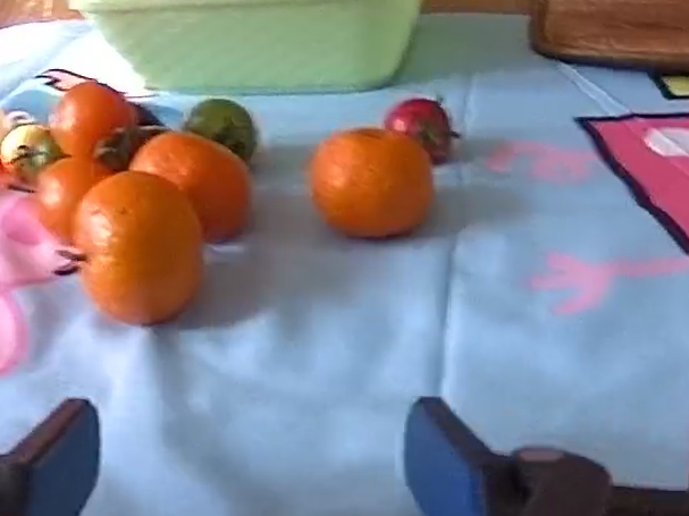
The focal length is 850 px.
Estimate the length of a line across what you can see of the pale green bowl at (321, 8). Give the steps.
True size ≈ 15.3 cm
Opposite edges: (88, 19), (419, 7)
Size in the image = sqrt((419 - 88)^2 + (19 - 7)^2) = 331 px
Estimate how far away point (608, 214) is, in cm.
25.8
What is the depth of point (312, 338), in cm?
22.4
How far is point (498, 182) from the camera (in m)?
0.285
